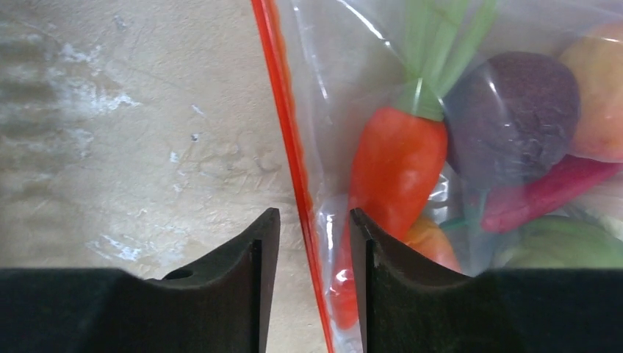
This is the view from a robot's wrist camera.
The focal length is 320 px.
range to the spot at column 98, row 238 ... 0.155 m
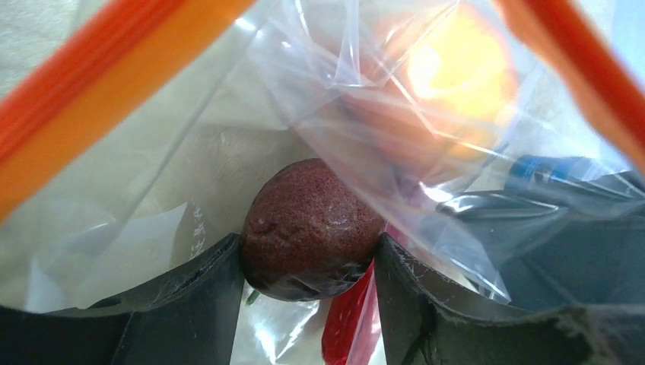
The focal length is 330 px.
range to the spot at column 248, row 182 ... 0.156 m
